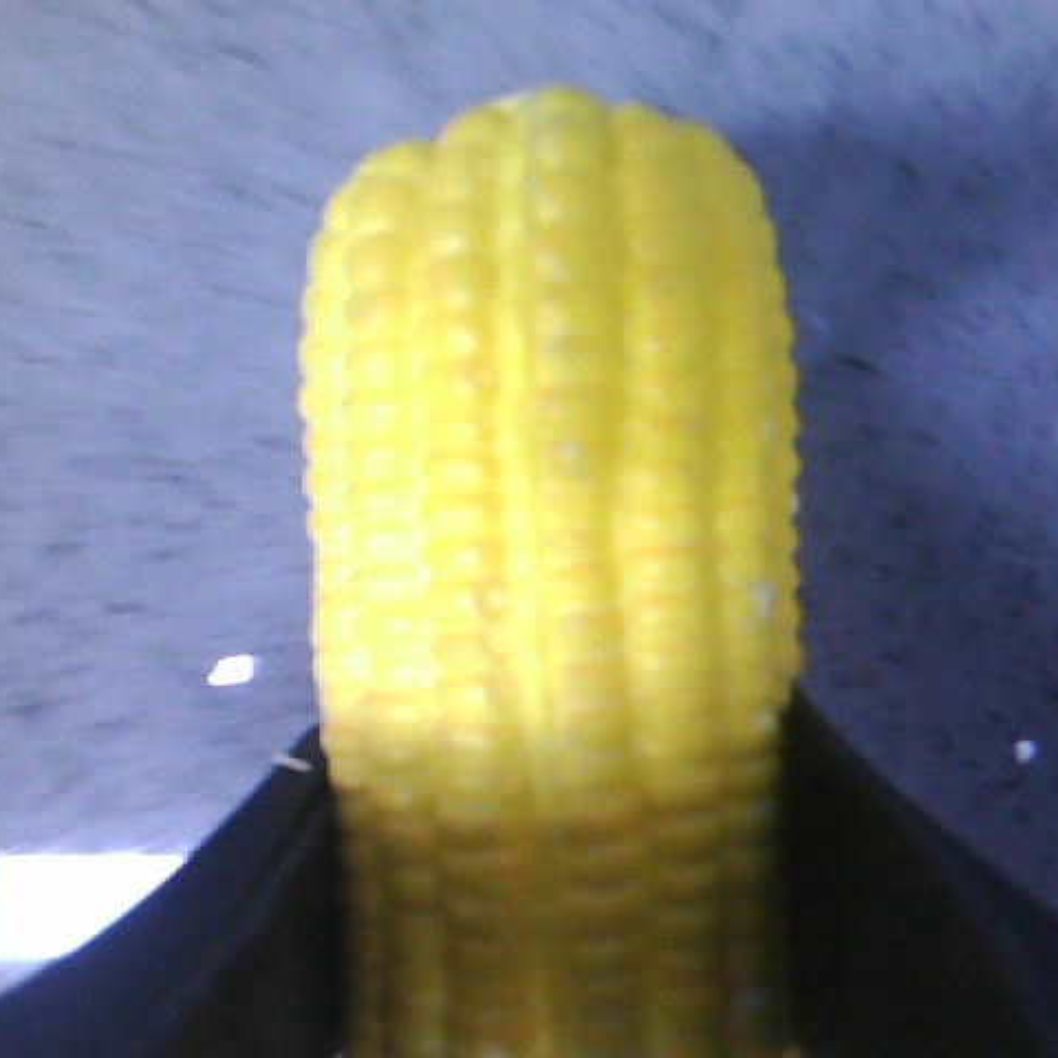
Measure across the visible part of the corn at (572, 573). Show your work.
Real span ≈ 4.5 cm
Endpoints: (316, 576), (794, 571)
Apparent span = √((794 − 316)² + (576 − 571)²) = 478 px
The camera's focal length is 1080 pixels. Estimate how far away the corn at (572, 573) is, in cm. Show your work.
Depth = focal length × real span / apparent span = 1080 × 4.5 / 478 = 10.2 cm
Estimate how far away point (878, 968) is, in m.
0.080
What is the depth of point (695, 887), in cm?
9.5
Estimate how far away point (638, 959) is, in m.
0.094
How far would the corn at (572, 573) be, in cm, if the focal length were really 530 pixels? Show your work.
Depth = focal length × real span / apparent span = 530 × 4.5 / 478 = 5.0 cm
